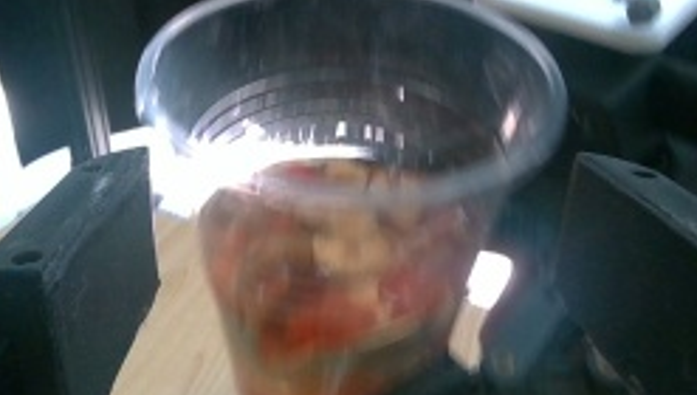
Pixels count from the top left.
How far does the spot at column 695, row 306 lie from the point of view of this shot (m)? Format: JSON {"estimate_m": 0.075}
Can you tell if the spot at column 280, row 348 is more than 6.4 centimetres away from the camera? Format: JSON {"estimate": true}
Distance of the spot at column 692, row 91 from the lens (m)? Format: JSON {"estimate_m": 0.158}
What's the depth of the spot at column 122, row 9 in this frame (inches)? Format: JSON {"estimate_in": 56.7}
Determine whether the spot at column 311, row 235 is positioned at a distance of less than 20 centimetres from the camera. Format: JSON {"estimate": true}
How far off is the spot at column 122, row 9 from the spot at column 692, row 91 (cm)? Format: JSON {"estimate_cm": 149.5}
